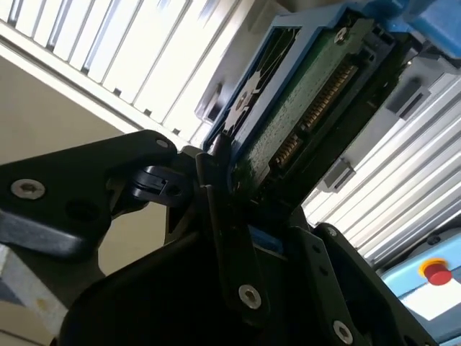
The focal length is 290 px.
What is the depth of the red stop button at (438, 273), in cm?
38.7
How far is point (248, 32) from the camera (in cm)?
28.8
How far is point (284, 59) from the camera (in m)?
0.131
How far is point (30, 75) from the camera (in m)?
0.326
